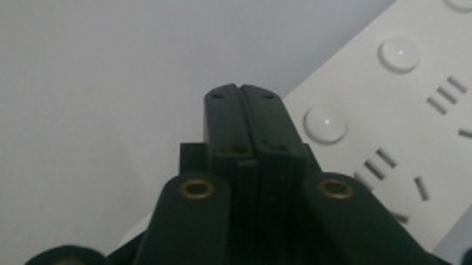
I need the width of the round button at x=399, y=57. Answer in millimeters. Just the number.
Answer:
14
